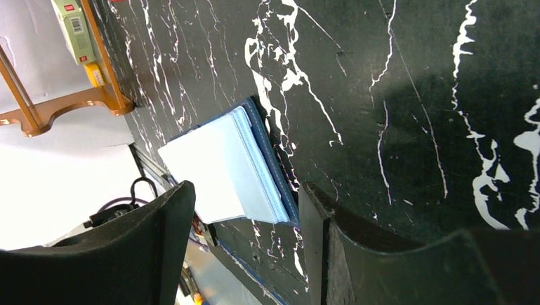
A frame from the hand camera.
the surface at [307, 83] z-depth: 16.6 cm
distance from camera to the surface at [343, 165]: 17.2 cm
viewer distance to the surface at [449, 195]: 12.8 cm
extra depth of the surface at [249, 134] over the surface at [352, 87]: 8.0 cm
